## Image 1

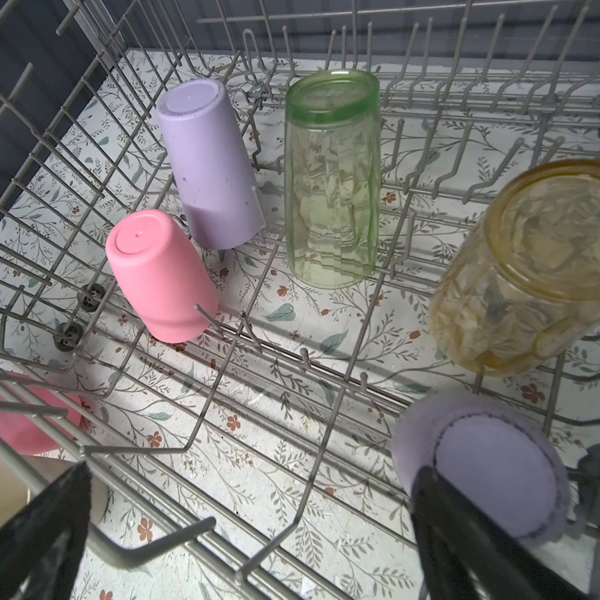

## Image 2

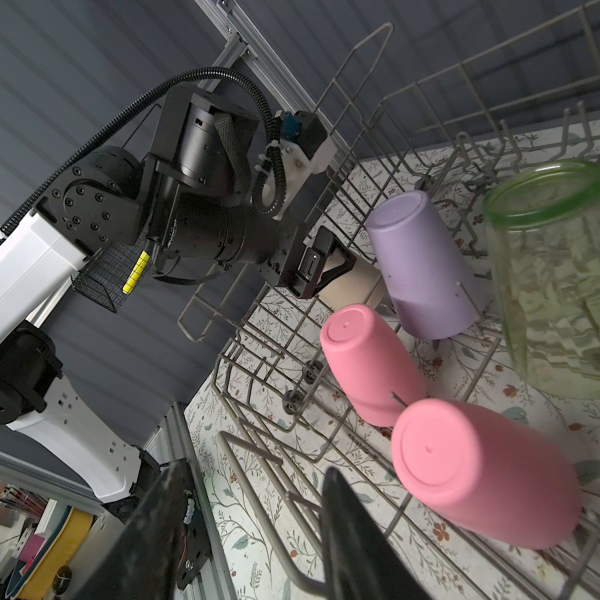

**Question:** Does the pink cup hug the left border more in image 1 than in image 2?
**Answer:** Yes

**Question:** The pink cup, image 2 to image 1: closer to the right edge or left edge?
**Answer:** Left edge

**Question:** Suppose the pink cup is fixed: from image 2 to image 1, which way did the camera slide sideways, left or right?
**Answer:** Right

